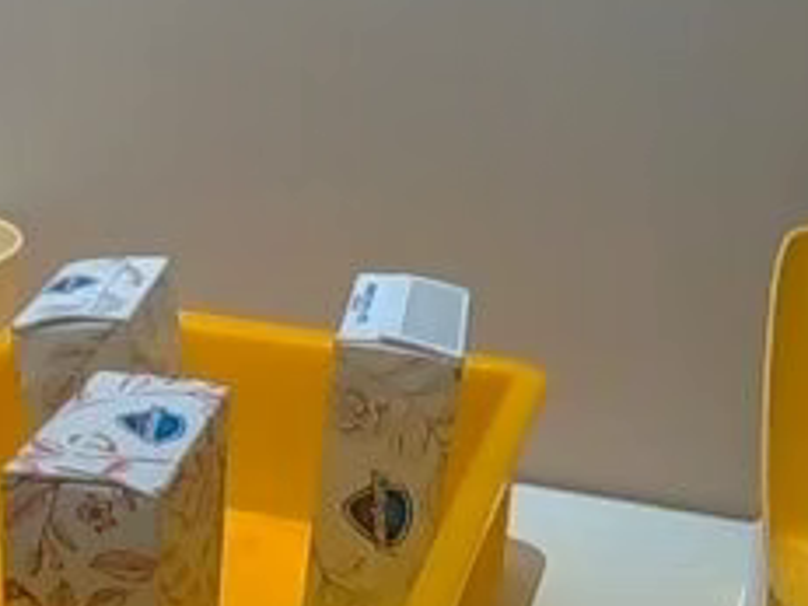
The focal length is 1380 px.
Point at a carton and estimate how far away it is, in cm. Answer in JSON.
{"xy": [400, 345], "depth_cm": 37.1}
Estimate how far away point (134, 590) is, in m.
0.294
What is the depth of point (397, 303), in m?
0.396
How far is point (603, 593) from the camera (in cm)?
45.8
